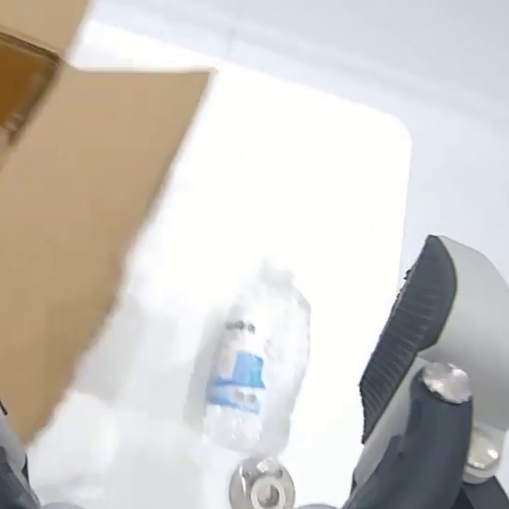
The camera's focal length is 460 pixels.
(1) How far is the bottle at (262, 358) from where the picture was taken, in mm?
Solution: 373
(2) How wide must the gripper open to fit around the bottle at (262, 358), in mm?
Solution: 76
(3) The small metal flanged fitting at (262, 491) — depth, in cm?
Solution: 36.8
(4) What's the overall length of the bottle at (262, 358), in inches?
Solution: 5.9
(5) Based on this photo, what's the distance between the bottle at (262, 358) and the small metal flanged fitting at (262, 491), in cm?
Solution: 10.6
